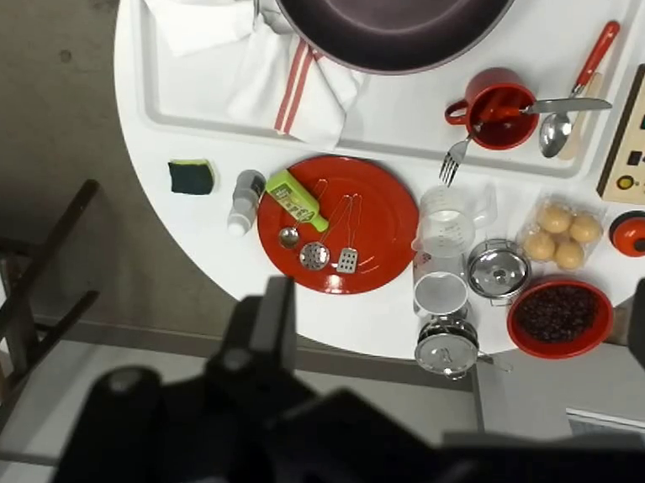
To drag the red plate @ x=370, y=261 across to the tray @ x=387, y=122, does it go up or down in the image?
up
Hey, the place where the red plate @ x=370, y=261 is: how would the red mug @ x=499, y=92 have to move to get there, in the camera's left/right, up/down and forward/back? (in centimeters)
left: 15.5 centimetres, down: 22.5 centimetres, forward: 20.2 centimetres
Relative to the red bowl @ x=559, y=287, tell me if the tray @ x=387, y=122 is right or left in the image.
left
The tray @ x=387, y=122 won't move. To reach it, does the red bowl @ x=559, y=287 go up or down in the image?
up
